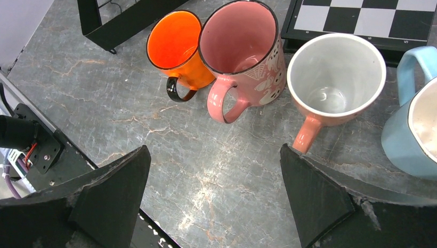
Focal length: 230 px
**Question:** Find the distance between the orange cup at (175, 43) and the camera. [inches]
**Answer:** 14.2 inches.

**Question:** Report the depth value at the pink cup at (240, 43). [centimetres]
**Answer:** 30.3 centimetres.

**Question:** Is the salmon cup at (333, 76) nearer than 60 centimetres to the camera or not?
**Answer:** Yes.

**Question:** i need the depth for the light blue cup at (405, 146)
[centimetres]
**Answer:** 18.7 centimetres.

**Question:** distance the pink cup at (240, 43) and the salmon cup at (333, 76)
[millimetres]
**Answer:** 124 millimetres.

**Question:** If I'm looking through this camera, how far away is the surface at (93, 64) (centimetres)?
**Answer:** 48.2 centimetres.

